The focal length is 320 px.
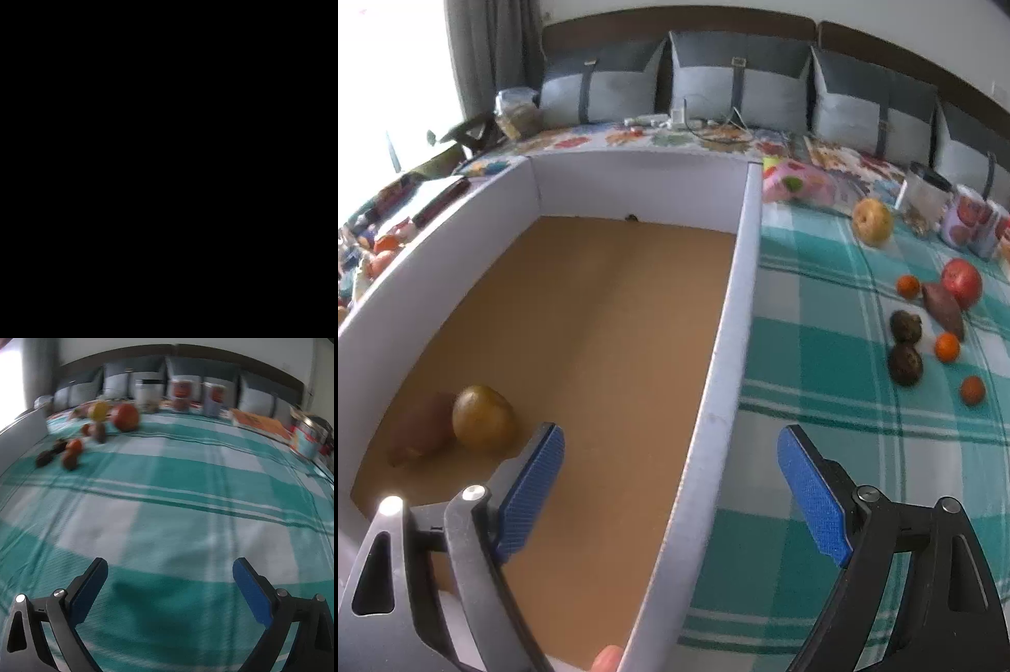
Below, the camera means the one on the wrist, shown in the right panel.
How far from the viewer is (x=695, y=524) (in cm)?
9.7

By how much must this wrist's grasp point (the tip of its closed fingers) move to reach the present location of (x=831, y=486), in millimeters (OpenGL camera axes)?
(46, -4, 57)

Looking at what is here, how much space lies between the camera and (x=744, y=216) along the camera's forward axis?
218 mm

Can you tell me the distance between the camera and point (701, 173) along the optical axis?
1.043ft

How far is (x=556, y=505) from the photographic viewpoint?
180 millimetres

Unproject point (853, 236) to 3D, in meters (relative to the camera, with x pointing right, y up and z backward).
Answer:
(0.258, 0.144, -0.392)

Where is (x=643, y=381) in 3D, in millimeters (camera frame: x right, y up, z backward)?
(-24, -35, -242)

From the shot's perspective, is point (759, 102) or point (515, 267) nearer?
point (515, 267)

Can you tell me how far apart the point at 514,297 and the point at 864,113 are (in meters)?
1.31

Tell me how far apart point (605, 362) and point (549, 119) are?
1.35 metres

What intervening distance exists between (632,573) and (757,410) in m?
0.15

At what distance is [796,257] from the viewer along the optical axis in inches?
13.83

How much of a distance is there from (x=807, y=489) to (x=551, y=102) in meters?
1.53

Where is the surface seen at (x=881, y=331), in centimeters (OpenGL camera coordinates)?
(21.4, 0.6, -28.0)

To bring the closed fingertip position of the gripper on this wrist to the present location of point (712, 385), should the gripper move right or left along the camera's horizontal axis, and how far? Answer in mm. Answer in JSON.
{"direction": "right", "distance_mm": 19}

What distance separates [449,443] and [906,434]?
0.38m

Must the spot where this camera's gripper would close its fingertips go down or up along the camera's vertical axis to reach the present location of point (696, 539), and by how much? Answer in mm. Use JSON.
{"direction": "down", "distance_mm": 32}

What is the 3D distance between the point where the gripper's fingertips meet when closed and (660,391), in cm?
10.8

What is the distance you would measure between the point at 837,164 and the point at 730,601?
1.08 meters

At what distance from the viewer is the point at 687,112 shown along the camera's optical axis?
0.99 metres

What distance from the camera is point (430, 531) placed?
0.167ft

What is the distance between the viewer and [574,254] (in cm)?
34.7

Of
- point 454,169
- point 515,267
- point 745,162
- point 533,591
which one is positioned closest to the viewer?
point 533,591

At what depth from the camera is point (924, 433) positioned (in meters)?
0.21

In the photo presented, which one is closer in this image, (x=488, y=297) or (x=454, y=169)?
(x=488, y=297)

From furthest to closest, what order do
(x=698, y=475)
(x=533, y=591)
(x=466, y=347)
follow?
(x=466, y=347), (x=533, y=591), (x=698, y=475)

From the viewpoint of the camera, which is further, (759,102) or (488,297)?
(759,102)
